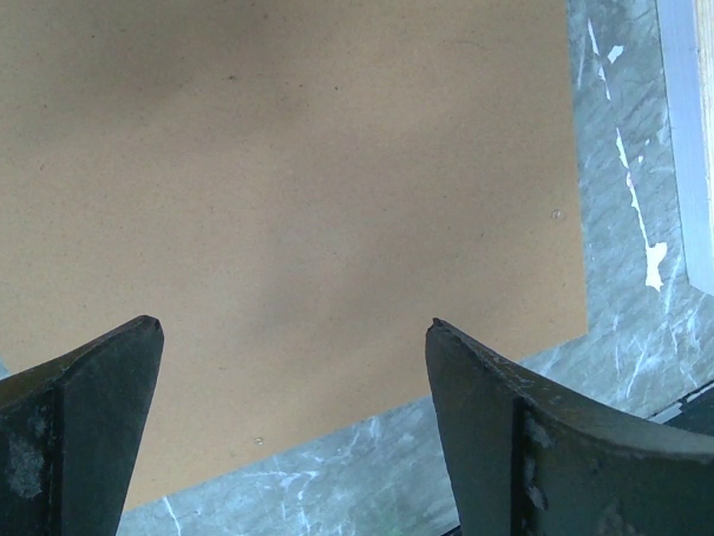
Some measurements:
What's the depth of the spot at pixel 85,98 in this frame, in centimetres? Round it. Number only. 20
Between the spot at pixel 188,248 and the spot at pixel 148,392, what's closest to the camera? spot at pixel 148,392
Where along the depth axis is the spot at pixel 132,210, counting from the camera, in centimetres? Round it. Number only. 22
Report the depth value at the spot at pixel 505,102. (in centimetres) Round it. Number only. 25
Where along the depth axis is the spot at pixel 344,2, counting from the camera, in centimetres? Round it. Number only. 21
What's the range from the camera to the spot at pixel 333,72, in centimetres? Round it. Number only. 22
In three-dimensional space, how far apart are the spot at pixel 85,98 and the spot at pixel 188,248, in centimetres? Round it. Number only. 8
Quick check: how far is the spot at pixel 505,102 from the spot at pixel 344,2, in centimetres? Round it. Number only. 9
